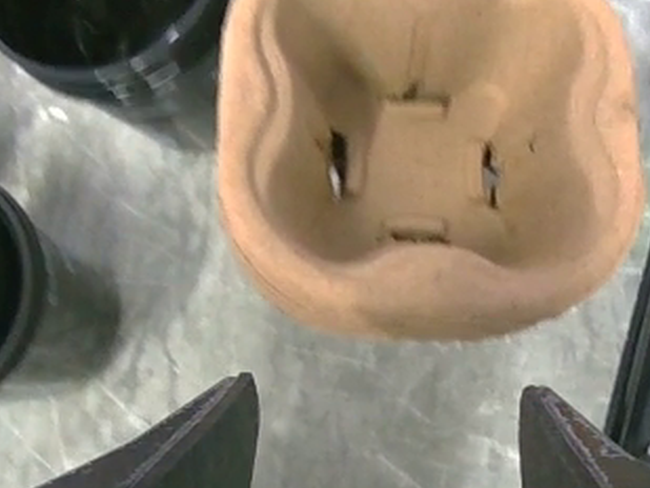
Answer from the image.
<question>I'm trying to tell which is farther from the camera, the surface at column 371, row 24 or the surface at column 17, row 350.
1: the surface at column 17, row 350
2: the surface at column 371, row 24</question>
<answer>1</answer>
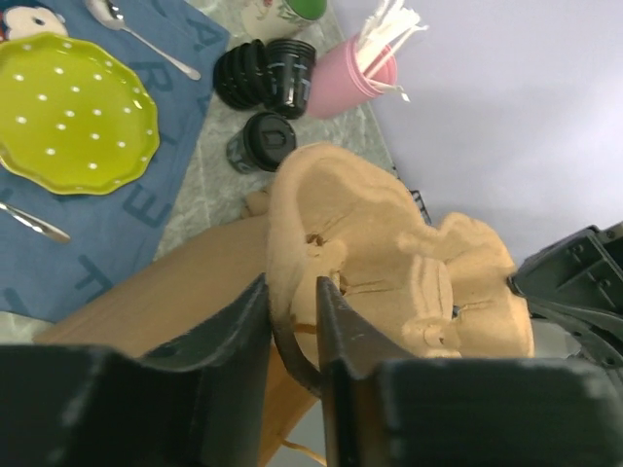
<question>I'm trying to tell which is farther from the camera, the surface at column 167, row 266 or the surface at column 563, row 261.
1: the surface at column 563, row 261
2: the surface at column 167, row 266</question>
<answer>2</answer>
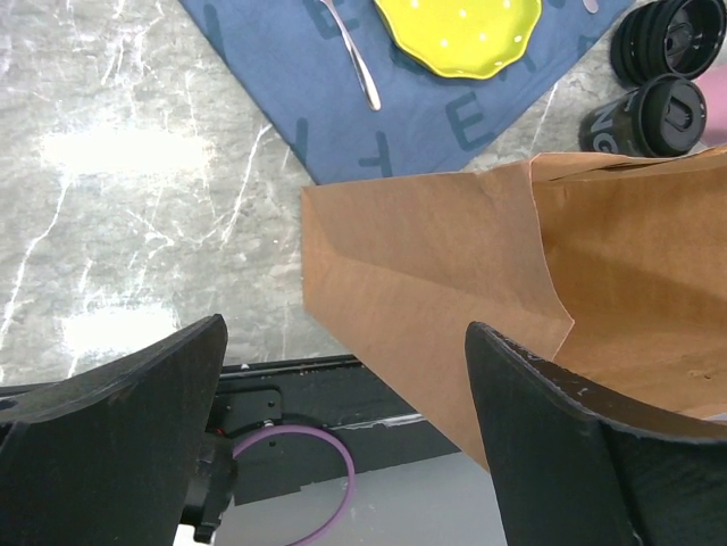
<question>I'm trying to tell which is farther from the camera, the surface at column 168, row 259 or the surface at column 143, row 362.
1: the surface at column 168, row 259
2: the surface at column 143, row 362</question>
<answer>1</answer>
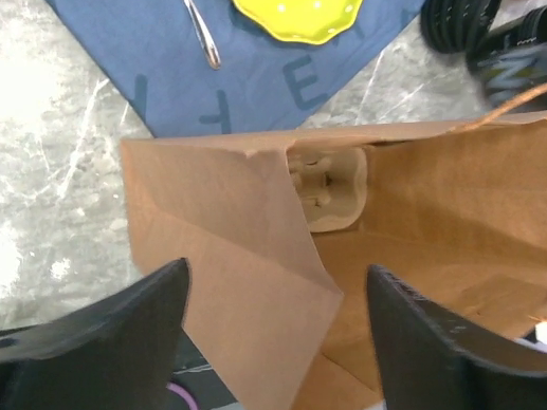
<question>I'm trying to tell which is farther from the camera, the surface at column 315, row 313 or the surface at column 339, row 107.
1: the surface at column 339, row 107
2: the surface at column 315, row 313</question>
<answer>1</answer>
